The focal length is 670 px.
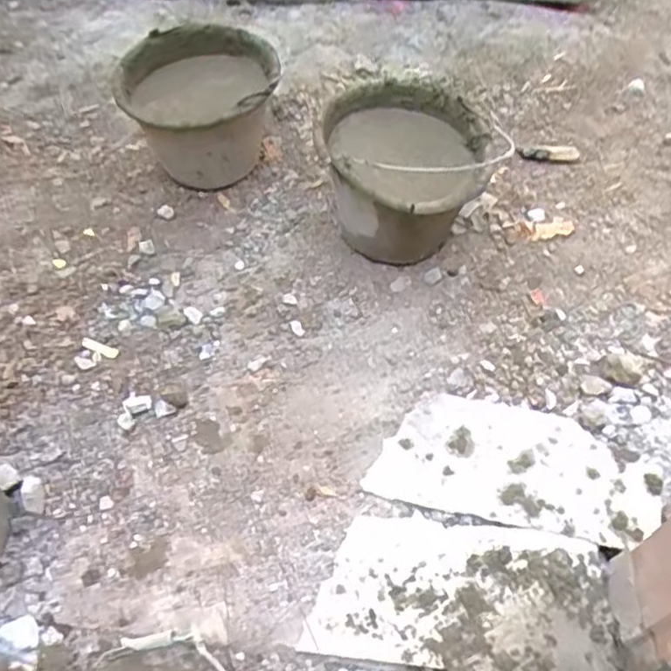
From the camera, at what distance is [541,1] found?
65.88 inches

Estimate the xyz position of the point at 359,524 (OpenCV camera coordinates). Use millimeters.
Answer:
(35, 267, 943)

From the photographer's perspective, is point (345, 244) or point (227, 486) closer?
point (227, 486)

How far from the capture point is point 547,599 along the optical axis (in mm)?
850

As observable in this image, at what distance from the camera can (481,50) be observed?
1581mm

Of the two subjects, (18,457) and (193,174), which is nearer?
(18,457)

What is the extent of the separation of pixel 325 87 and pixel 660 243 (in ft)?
2.575

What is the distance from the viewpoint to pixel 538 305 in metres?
1.177

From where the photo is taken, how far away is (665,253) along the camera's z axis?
1.236 m

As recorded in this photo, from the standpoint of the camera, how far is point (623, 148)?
1403 mm

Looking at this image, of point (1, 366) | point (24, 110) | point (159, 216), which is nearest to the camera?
point (1, 366)

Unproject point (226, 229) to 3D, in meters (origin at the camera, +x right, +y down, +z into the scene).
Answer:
(-0.214, -0.207, 1.304)

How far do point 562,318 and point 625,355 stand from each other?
0.399ft

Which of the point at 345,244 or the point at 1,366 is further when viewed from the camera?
the point at 345,244

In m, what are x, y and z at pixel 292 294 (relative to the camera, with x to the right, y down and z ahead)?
(-0.077, -0.074, 1.192)

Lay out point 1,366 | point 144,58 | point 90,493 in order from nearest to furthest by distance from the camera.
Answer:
point 90,493 → point 1,366 → point 144,58

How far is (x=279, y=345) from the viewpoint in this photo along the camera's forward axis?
1136 mm

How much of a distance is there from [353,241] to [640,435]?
574 mm

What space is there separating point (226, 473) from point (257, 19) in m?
1.108

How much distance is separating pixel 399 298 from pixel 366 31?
2.558 ft

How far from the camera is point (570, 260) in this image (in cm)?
123.5

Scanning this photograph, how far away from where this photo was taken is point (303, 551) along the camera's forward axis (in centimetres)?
92.0

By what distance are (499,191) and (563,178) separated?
0.144 m
